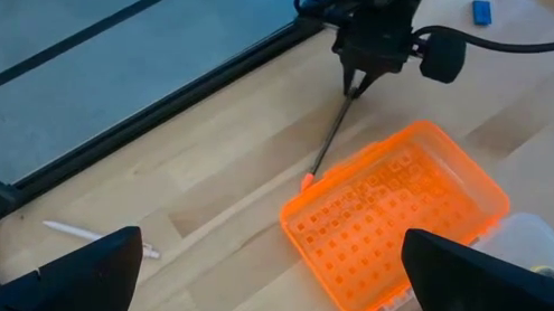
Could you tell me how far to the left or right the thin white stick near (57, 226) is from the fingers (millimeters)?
217mm left
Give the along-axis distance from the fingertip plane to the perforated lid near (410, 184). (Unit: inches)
11.7in
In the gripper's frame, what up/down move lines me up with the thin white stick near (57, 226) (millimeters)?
127mm down
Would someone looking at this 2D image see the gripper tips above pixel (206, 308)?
yes
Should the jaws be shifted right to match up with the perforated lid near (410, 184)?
yes
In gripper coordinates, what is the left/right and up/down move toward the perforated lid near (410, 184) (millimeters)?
187mm right, then 83mm down
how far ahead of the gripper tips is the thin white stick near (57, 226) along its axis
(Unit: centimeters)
27.3cm
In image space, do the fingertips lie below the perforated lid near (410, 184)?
yes
